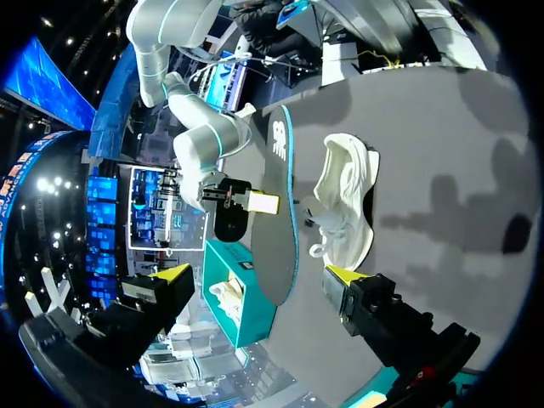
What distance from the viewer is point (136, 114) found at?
190.2cm

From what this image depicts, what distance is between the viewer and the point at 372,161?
31.7 cm

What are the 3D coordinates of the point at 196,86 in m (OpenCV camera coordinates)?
(-0.981, -1.664, 2.025)

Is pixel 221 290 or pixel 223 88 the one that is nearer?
pixel 221 290

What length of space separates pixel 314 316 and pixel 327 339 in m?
0.083

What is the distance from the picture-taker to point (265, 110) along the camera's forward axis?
2.300ft

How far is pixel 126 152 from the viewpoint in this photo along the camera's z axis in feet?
6.186

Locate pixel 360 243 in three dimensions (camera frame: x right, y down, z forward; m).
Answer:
(0.184, 0.078, 0.308)

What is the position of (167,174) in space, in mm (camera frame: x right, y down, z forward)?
(-3166, -923, 5110)

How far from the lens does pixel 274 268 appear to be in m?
0.215

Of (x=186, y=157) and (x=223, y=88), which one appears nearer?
(x=186, y=157)

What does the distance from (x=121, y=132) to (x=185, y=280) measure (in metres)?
2.692

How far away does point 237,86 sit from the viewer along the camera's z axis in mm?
2171

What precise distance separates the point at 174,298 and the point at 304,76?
2.107 metres

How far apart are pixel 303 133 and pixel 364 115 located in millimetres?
209

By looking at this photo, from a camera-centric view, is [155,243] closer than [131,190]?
No

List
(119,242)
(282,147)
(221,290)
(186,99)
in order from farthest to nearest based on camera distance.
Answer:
(119,242) → (221,290) → (186,99) → (282,147)

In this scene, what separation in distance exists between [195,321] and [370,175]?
536.3 centimetres

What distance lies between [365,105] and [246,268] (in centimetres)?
57.9

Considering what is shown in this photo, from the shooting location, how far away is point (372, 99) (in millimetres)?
322

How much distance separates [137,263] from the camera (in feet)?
15.701

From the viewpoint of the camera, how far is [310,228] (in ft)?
1.536

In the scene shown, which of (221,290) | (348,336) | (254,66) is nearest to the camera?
(348,336)
